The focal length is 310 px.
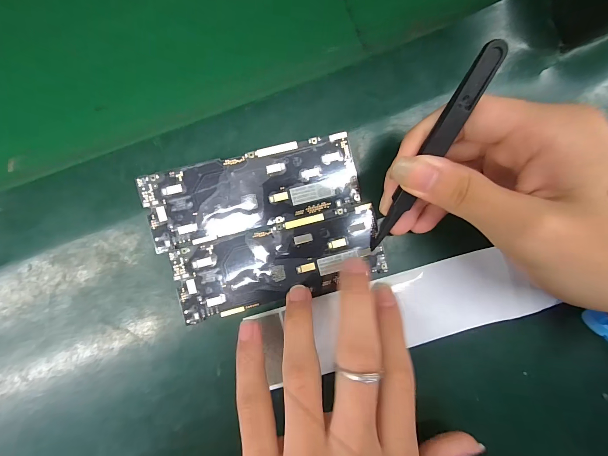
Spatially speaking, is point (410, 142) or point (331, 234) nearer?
point (410, 142)

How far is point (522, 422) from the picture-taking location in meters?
0.205

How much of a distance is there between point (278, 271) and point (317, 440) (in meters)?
0.086

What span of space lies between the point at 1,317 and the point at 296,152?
196 mm

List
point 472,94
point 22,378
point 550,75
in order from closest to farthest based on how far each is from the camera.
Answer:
point 472,94
point 22,378
point 550,75

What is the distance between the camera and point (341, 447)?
0.130 metres

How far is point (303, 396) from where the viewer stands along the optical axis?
137 millimetres

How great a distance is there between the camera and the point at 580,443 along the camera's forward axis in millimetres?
204

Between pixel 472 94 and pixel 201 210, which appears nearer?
pixel 472 94

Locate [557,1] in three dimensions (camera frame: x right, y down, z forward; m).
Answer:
(0.156, -0.139, 0.188)

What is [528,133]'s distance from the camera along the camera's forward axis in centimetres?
12.9

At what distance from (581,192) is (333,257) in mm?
117

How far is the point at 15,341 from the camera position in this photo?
0.179m

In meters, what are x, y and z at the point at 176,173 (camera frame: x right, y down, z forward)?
(-0.074, -0.031, 0.177)

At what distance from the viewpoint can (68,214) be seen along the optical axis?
179 mm

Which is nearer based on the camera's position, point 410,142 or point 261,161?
point 410,142

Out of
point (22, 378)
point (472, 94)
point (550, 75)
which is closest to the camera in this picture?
point (472, 94)

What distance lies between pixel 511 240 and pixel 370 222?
7.4cm

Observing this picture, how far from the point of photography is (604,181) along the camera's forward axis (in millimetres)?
119

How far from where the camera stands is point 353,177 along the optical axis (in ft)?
0.613

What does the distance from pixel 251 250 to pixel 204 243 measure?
0.028 meters

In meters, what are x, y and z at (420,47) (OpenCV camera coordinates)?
(0.074, -0.114, 0.194)
